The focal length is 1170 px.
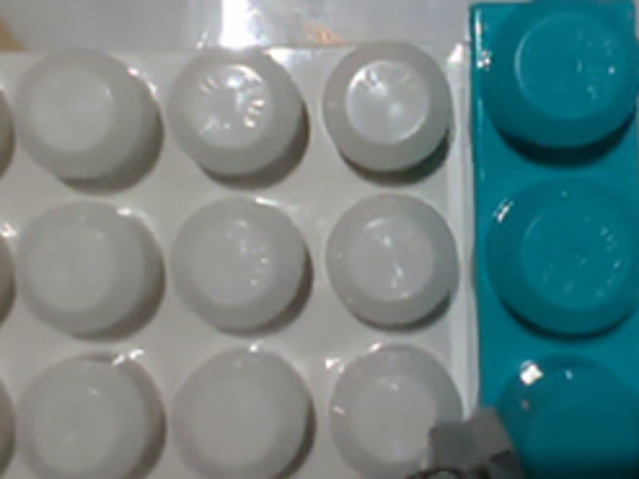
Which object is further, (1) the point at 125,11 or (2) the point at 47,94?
(1) the point at 125,11

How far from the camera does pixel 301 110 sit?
0.243 m

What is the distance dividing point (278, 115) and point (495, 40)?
0.055 m

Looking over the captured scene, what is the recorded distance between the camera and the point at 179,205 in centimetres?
25.3

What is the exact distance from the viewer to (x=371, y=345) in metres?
0.249

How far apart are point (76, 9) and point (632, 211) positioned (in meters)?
0.146

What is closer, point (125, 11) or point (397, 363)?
point (397, 363)

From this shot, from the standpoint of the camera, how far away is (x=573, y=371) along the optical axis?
18.9 cm

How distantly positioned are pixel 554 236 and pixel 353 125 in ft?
0.187

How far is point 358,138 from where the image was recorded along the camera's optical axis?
0.780 ft

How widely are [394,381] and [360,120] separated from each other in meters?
0.053

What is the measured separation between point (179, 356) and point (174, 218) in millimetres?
29

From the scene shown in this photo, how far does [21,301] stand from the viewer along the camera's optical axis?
25.6 centimetres

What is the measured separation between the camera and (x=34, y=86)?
244 millimetres

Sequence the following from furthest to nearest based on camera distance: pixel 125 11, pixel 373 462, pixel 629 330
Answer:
1. pixel 125 11
2. pixel 373 462
3. pixel 629 330

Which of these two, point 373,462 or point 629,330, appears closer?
point 629,330

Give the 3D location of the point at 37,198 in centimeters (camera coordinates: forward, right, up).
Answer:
(25.7, -6.1, 0.9)

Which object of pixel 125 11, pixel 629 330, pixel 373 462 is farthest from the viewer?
pixel 125 11

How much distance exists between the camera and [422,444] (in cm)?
23.3

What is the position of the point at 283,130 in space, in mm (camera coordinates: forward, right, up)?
(240, -7, 22)

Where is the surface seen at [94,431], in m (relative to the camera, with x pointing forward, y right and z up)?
(0.243, -0.046, -0.039)

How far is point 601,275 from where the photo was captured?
196mm

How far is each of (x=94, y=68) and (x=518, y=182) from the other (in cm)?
9.3
